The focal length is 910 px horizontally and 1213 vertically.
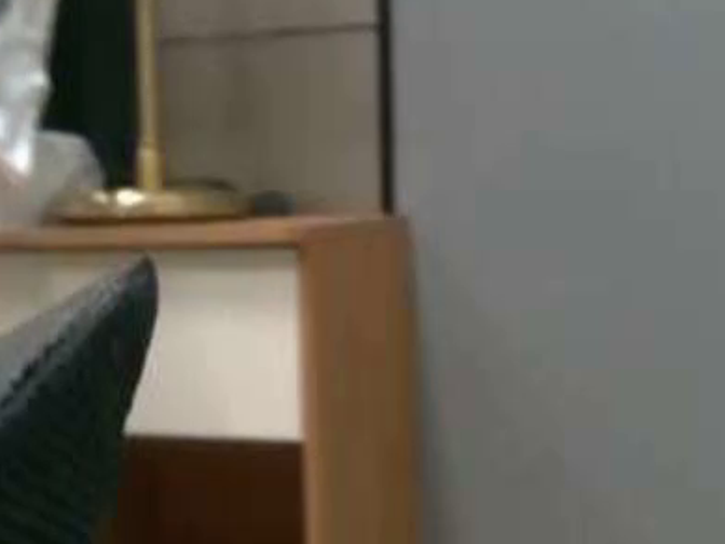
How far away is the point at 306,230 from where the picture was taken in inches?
34.39

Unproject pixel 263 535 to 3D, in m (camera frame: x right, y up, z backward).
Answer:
(-0.130, -0.268, -1.258)

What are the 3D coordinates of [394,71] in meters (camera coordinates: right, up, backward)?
(0.043, 0.192, -1.161)

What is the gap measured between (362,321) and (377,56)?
0.292 metres

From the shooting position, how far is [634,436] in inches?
42.90

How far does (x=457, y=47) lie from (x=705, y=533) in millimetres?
545

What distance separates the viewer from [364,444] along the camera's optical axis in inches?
40.44

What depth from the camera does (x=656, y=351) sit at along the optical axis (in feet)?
3.504

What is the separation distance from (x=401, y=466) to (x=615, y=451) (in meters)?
0.269

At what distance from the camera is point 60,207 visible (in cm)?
109.2

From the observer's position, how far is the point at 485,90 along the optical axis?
1.118 meters

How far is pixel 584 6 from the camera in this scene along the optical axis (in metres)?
1.060

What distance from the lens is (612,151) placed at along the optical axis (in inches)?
41.93

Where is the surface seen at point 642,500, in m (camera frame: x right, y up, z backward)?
(0.348, -0.213, -1.095)

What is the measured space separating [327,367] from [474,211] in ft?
1.016

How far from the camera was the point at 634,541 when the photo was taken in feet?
3.618

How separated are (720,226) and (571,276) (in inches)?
7.27

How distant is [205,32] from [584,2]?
511mm
